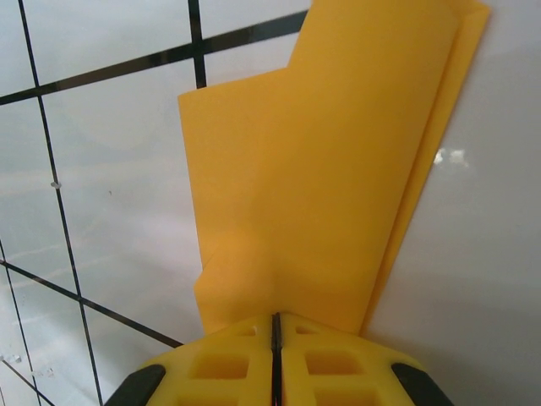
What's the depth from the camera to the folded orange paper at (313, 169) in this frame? 7.4 centimeters.
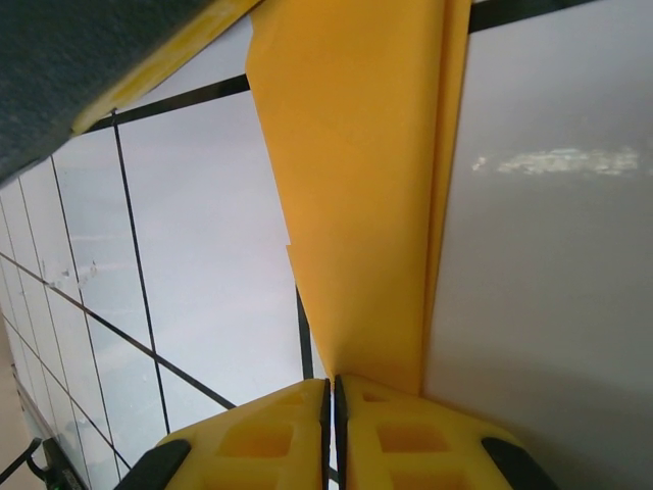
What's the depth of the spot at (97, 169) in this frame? 17.8 centimeters.
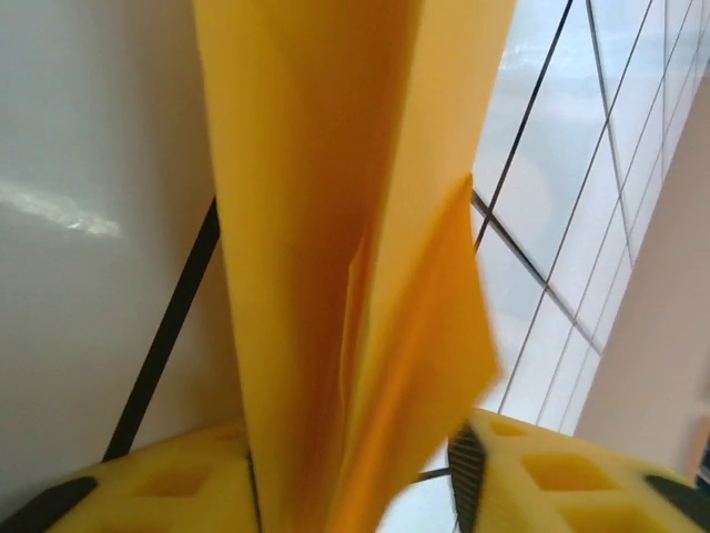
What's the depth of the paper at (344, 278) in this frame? 8.2 centimeters.
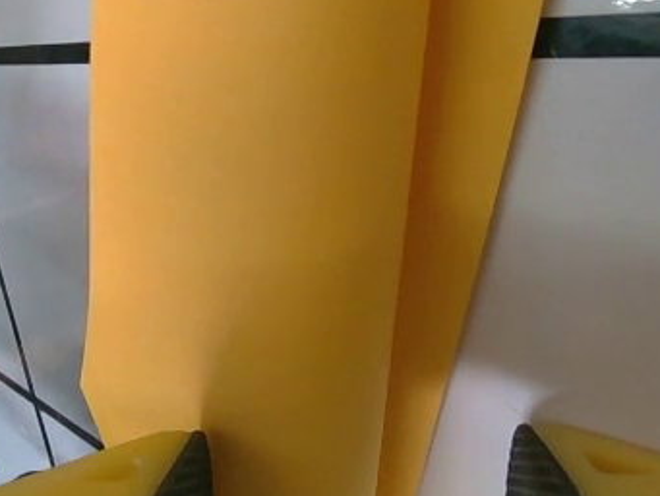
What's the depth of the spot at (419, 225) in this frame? 8.9 centimeters.
